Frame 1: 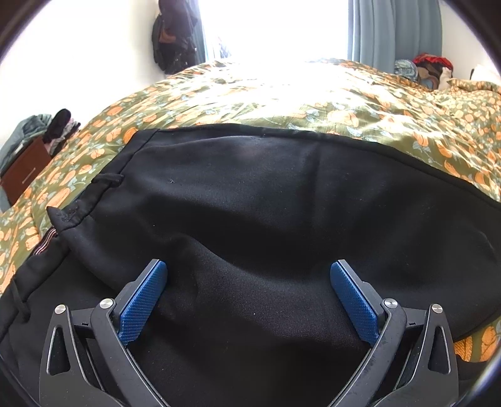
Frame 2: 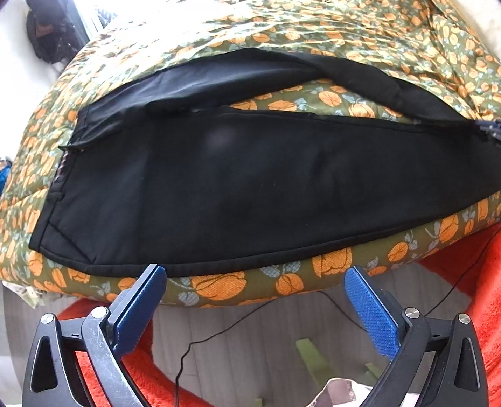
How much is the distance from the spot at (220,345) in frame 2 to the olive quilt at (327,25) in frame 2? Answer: Approx. 107.1 cm
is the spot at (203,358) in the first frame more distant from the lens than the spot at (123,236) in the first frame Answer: Nope
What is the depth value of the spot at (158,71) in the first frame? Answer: Approx. 173.0 cm
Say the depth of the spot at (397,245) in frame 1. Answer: Approx. 9.9 cm
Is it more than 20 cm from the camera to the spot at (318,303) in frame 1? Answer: Nope
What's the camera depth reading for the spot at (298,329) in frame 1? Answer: Approx. 7.5 cm
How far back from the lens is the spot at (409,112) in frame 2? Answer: Approx. 27.4 cm
